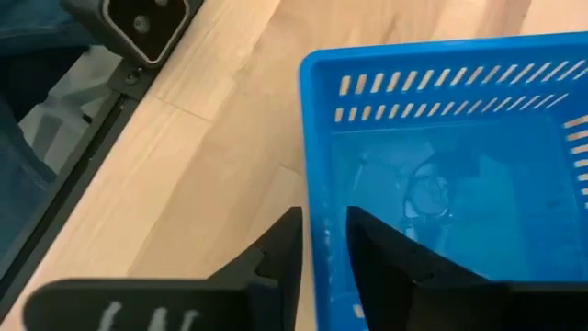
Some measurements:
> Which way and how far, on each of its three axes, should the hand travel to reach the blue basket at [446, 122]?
68 mm right / 22 mm up / 60 mm forward
